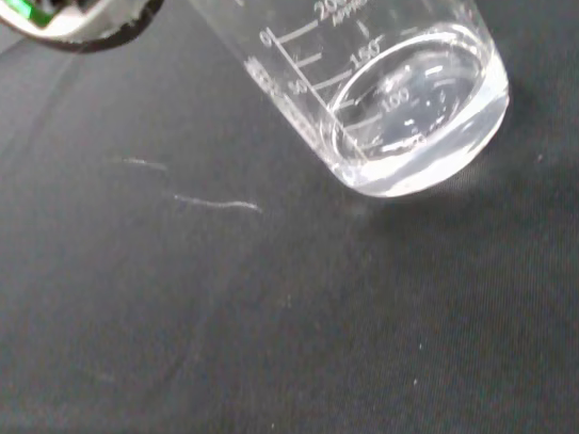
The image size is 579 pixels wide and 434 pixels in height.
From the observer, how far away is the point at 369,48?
0.605ft

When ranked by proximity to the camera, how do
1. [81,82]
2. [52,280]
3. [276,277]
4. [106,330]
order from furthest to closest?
[81,82], [52,280], [106,330], [276,277]

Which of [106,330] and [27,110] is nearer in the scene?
[106,330]

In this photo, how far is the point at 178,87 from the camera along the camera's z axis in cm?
35.9

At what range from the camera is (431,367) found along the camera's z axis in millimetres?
171

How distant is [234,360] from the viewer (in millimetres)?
213

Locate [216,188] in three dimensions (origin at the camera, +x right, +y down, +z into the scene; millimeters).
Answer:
(-31, -12, 279)

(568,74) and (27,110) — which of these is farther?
(27,110)

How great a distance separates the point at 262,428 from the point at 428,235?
0.08 meters

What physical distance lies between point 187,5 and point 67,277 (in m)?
0.21

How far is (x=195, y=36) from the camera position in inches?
15.22

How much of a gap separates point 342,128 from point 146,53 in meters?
0.25

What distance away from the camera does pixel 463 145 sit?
0.20 m

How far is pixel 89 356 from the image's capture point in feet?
0.85

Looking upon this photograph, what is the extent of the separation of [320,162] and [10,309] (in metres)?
0.18

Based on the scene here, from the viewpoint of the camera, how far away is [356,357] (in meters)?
0.19

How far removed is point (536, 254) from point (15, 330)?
0.785ft

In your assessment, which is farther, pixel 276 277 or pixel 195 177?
pixel 195 177

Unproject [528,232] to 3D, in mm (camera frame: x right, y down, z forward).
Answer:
(65, 4, 179)

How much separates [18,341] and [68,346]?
0.132 ft

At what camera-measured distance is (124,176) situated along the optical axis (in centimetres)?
33.5

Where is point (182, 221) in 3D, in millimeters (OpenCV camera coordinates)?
(-46, 2, 279)

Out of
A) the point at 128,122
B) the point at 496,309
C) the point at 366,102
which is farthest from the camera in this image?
the point at 128,122
